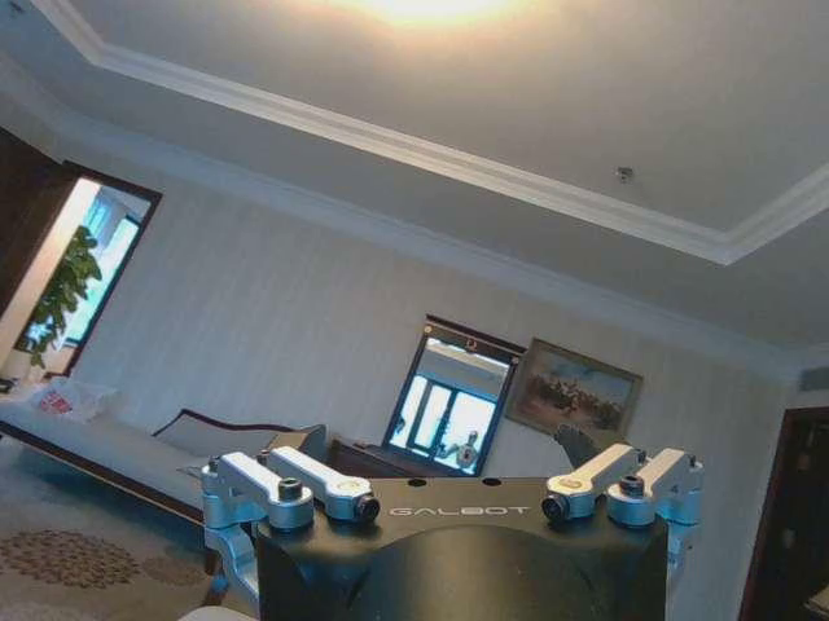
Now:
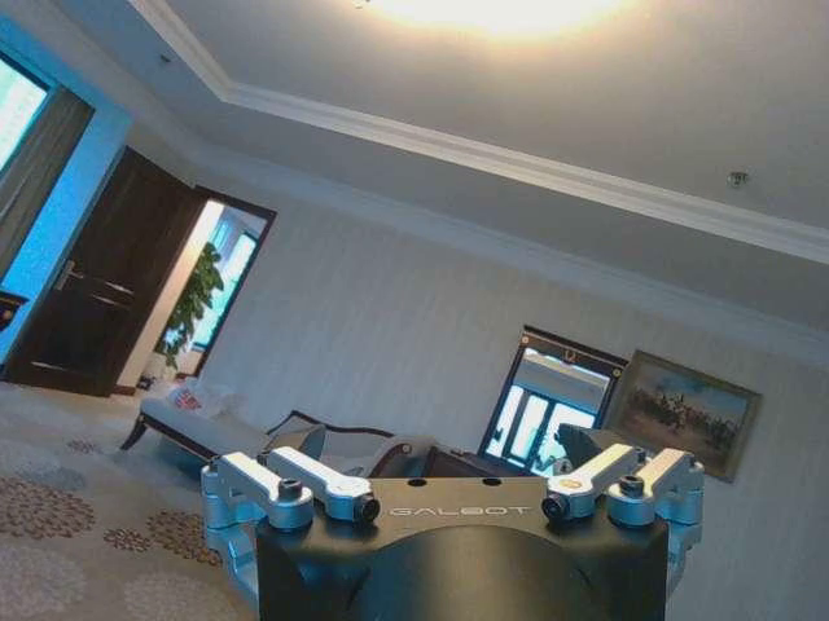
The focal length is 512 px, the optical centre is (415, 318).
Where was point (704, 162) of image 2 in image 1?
[593, 156]
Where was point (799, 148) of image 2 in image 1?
[675, 147]
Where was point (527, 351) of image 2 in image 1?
[430, 341]
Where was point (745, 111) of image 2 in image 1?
[630, 109]
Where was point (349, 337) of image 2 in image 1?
[244, 329]
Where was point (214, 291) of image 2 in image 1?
[90, 281]
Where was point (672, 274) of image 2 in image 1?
[565, 265]
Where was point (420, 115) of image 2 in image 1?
[318, 96]
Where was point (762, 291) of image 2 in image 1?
[643, 281]
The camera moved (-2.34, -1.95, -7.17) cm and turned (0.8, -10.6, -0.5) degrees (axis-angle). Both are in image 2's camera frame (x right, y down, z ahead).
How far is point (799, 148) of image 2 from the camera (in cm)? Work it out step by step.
Match in image 1: (675, 147)
Lens distortion: small
Without the rotation = (675, 147) rotated by (-0.8, 10.6, 0.5) degrees = (808, 137)
Shift in y = 137 - 148 = -11 px
Pixels from centre = 137 - 318 = -181 px
Depth = (focal length · move down - pixels from centre · move ahead) / shift = (512 · (-1.95) - (-181) · (-7.17)) / (-11) = (-998.4 - 1297.77) / (-11) = -2296.17 / (-11) = 208.7 cm
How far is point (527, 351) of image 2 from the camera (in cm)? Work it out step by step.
Match in image 1: (430, 341)
Lens distortion: small
Without the rotation = (430, 341) rotated by (-0.8, 10.6, 0.5) degrees = (526, 349)
Shift in y = 349 - 351 = -2 px, too small to triangulate
Depth by eye ≈ 372.8 cm
